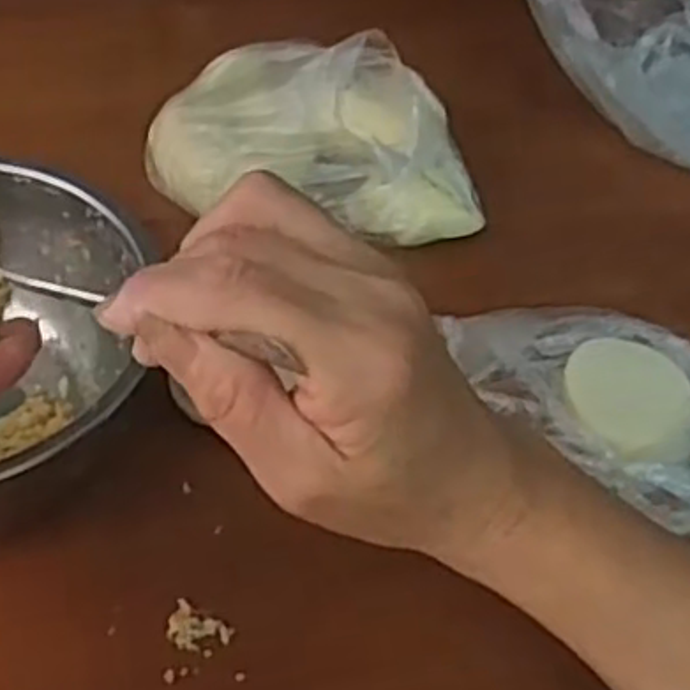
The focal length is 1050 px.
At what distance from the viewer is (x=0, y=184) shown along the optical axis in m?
0.482

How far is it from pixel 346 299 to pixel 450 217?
12.36 inches

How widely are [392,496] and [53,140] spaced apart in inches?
34.49

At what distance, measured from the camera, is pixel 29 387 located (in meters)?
0.491

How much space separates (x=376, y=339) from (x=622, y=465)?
0.244m

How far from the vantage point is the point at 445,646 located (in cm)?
44.4

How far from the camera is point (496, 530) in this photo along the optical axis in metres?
0.307

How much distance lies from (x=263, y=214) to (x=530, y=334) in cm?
27.1

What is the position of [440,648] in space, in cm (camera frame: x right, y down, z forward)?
(3.8, 12.3, 44.3)

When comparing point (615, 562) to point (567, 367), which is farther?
point (567, 367)

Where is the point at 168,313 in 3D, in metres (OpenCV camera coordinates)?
(-0.046, -0.008, 0.271)

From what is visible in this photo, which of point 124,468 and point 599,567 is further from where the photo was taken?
point 124,468

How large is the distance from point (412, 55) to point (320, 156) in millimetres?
568

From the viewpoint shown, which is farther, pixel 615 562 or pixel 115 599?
pixel 115 599

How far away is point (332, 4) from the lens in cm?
105.5

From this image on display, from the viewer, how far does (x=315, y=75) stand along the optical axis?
55.3cm

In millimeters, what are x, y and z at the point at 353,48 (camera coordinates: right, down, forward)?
(4, -155, 542)

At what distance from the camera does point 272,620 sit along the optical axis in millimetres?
424

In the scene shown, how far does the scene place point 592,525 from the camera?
1.033ft

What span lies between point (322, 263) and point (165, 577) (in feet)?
0.646

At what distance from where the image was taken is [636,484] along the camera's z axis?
473 mm

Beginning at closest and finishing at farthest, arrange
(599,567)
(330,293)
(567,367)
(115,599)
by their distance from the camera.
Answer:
(330,293)
(599,567)
(115,599)
(567,367)

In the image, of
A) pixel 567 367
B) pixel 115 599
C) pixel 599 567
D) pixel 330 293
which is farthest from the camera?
pixel 567 367
